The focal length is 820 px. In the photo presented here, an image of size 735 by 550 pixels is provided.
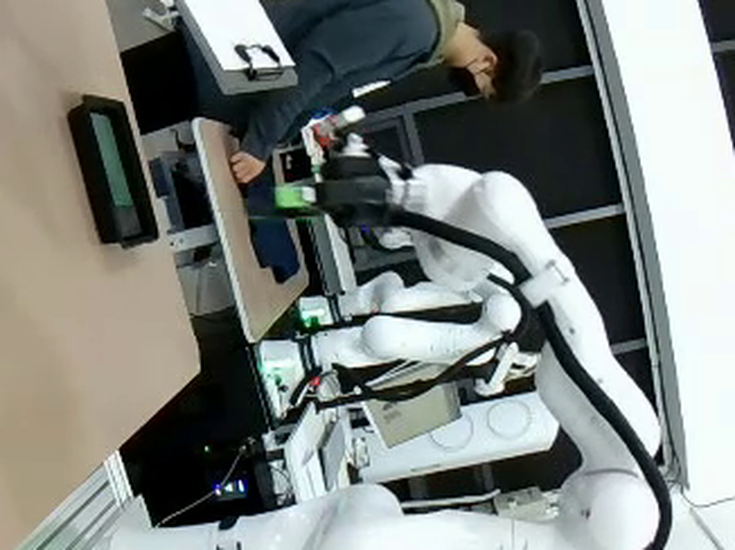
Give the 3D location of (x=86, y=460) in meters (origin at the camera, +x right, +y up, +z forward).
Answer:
(-0.271, -0.177, 0.742)

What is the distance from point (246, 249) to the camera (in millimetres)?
2125

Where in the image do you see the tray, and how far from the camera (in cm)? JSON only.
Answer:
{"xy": [113, 170], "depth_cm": 95.6}

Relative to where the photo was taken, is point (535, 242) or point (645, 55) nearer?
point (535, 242)

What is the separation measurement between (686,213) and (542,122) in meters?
0.995

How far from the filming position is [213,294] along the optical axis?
2325 millimetres

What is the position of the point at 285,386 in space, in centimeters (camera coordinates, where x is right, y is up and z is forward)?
(-21.9, -29.6, 215.7)

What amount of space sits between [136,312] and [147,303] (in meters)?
0.043

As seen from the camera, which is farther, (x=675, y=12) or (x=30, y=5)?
(x=675, y=12)

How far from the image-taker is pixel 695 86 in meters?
4.404

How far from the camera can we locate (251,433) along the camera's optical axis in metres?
1.984

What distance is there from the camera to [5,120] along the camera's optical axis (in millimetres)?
739

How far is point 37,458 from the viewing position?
657 mm

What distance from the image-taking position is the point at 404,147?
4.803 m

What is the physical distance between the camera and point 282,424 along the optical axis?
2129 mm

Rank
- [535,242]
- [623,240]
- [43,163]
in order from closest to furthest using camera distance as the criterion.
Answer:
[43,163]
[535,242]
[623,240]

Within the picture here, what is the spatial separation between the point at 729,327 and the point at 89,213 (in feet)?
14.632

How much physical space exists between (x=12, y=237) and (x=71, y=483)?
0.235 metres
